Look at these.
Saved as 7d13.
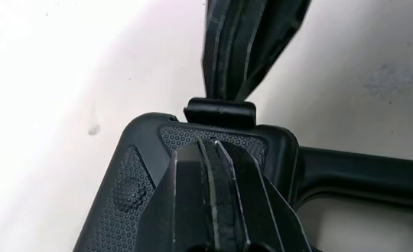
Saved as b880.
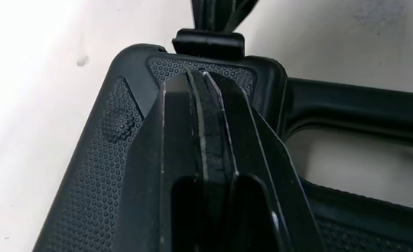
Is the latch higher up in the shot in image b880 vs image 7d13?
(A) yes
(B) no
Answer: (A) yes
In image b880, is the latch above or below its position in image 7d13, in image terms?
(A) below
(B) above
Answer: (B) above
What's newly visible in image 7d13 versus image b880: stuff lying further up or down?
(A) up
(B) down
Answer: (A) up
